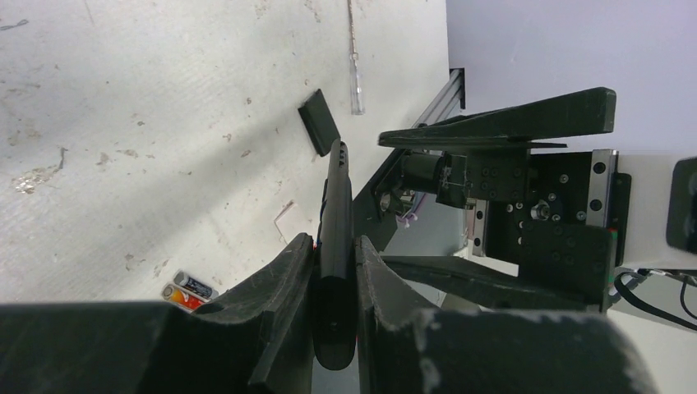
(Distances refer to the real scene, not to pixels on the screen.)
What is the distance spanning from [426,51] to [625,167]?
1.520 feet

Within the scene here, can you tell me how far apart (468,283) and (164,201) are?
0.215 meters

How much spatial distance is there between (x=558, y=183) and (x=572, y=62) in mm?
551

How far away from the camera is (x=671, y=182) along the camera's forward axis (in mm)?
167

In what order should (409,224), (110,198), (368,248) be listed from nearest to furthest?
(368,248) → (110,198) → (409,224)

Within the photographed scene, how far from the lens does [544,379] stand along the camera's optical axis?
0.029m

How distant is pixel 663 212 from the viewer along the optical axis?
170 millimetres

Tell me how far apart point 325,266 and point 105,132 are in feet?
0.617

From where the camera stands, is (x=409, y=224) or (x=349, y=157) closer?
(x=349, y=157)

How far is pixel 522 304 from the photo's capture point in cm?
19.7

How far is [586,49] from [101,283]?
0.753 meters

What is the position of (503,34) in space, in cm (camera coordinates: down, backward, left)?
(-31.0, -65.6, -29.2)

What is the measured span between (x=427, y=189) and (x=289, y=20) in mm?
320

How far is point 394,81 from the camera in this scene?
0.513 m

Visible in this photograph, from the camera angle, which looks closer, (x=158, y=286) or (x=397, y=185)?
(x=158, y=286)

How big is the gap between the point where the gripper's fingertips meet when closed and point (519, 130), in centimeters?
12.5

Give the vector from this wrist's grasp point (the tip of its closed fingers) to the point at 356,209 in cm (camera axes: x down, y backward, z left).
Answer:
(-0.5, -33.8, -1.8)

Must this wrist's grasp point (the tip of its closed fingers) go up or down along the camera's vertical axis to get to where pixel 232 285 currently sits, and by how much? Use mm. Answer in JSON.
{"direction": "down", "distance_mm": 61}

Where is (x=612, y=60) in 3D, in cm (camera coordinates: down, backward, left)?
(-23.9, -59.5, -45.1)

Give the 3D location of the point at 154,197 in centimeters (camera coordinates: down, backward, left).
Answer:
(-0.3, -24.9, 13.6)

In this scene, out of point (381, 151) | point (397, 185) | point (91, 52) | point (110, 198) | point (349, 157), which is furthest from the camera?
point (397, 185)

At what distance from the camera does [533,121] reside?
192 millimetres

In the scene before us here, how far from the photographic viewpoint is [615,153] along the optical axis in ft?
0.611

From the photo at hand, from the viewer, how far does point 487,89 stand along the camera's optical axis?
0.740m

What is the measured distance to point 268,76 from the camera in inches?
12.47

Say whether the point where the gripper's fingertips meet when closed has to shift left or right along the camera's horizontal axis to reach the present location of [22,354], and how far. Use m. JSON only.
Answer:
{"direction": "left", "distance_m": 0.023}
